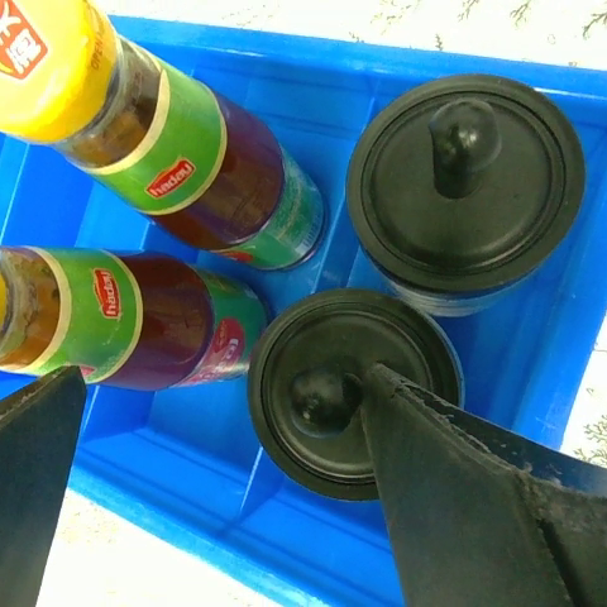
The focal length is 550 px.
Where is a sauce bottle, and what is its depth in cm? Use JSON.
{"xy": [66, 87], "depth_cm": 10.6}
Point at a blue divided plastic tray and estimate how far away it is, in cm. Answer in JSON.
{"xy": [175, 467], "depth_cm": 25.9}
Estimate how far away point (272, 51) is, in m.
0.205
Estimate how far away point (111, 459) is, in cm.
24.5
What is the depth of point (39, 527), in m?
0.115
